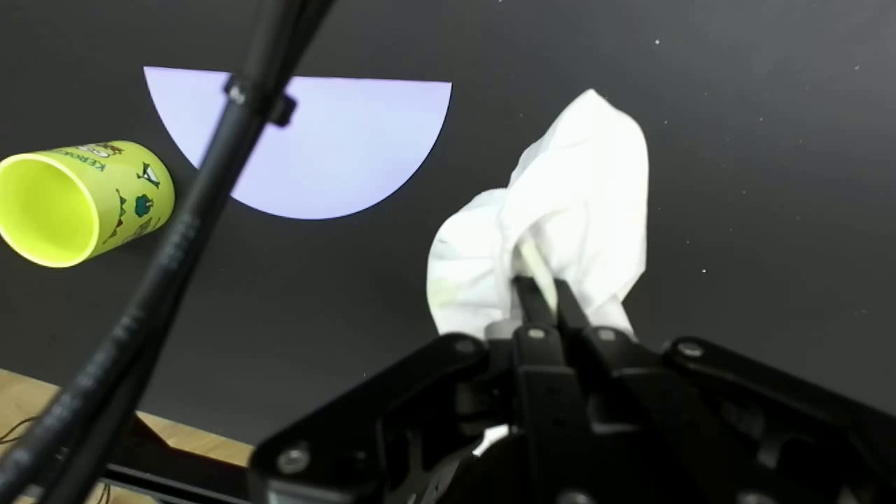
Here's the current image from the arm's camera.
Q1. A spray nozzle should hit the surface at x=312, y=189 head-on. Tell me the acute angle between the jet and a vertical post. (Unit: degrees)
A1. 0

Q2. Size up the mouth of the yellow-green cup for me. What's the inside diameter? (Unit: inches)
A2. 3.0

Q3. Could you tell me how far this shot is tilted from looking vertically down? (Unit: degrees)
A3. 20

